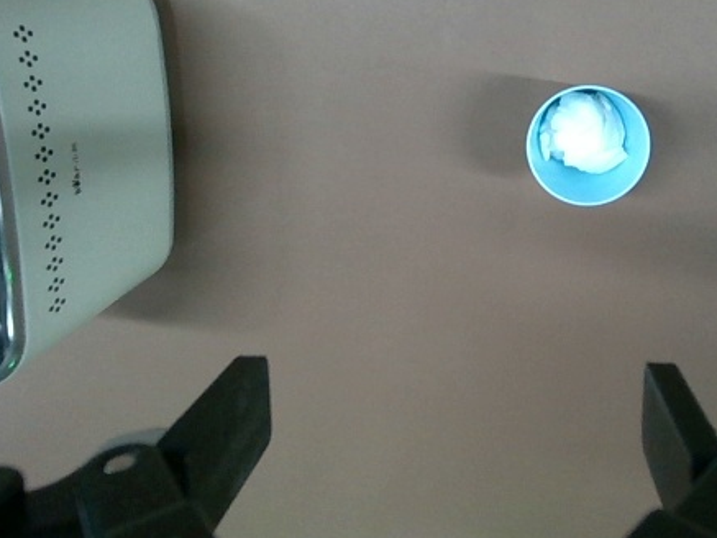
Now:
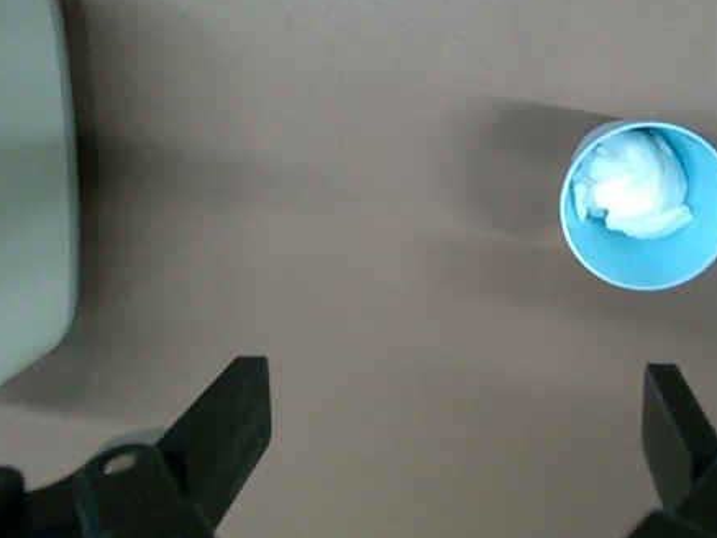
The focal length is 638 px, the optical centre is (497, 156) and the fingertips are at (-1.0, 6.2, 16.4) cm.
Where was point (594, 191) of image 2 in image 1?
[555, 138]
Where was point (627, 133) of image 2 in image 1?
[577, 95]
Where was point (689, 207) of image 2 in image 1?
[625, 148]
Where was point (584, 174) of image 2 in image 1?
[548, 126]
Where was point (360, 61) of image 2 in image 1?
[381, 47]
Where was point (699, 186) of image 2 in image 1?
[631, 132]
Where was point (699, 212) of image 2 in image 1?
[632, 151]
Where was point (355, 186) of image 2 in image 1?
[379, 142]
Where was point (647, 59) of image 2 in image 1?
[595, 40]
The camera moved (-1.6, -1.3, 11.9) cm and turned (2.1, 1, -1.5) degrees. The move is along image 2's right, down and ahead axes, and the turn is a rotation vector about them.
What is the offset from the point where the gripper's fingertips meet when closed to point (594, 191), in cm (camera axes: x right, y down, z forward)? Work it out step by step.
Same point in image 1: (555, 138)
Lens distortion: small
Without the rotation = (555, 138) rotated by (-2.1, -1, 1.5) degrees = (544, 163)
Parallax in x = 544 − 594 = -50 px
Pixels from centre = 544 − 497 = 47 px
Depth = (focal length × move right − pixels from centre × move ahead) / parallax = (638 × (-1.6) − 47 × 11.9) / (-50) = (-1020.8 − 559.3) / (-50) = -1580.1 / (-50) = 31.6 cm
Right of the camera = (x − centre x) × depth / focal length = (594 − 497) × 31.6 / 638 = 4.8 cm
Down from the camera = (y − centre y) × depth / focal length = (191 − 156) × 31.6 / 638 = 1.7 cm
From the fingertips = (right, down, depth) − fingertips = (4.8, 1.7, 31.6) − (-1.0, 6.2, 16.4) = (5.8, -4.5, 15.2) cm
Would the fingertips close on that exact spot? no
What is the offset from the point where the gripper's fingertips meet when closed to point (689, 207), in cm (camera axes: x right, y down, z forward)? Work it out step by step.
Same point in image 1: (625, 148)
Lens distortion: small
Without the rotation = (625, 148) rotated by (-2.1, -1, 1.5) degrees = (613, 175)
Parallax in x = 613 − 689 = -76 px
Pixels from centre = 613 − 497 = 116 px
Depth = (focal length × move right − pixels from centre × move ahead) / parallax = (638 × (-1.6) − 116 × 11.9) / (-76) = (-1020.8 − 1380.4) / (-76) = -2401.2 / (-76) = 31.6 cm
Right of the camera = (x − centre x) × depth / focal length = (689 − 497) × 31.6 / 638 = 9.5 cm
Down from the camera = (y − centre y) × depth / focal length = (207 − 156) × 31.6 / 638 = 2.5 cm
From the fingertips = (right, down, depth) − fingertips = (9.5, 2.5, 31.6) − (-1.0, 6.2, 16.4) = (10.5, -3.7, 15.2) cm
Would the fingertips close on that exact spot? no
